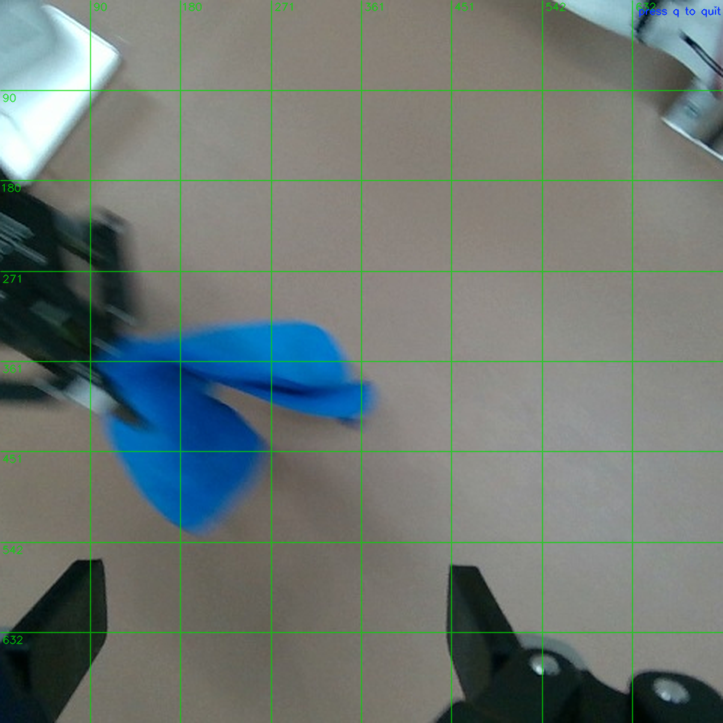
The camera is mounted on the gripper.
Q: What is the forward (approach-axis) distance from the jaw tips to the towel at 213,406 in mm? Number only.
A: 223
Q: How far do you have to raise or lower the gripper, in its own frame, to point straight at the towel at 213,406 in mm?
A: 6 up
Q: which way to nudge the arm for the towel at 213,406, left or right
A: left
